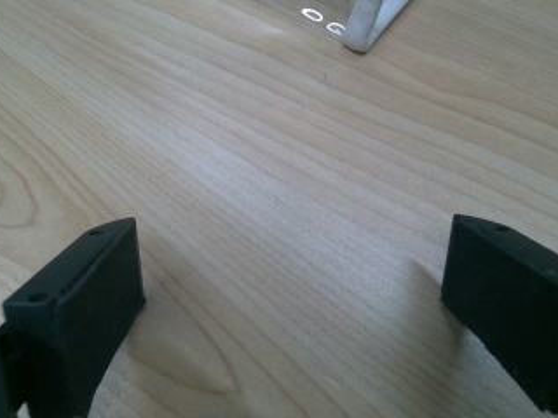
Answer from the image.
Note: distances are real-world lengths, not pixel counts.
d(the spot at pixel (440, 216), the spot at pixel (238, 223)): 6.1 cm
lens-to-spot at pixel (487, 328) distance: 7.9 cm
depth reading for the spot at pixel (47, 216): 11.0 cm
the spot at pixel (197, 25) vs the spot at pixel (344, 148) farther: the spot at pixel (197, 25)
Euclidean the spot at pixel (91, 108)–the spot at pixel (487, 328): 13.6 cm
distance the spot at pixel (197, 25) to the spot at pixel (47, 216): 9.8 cm
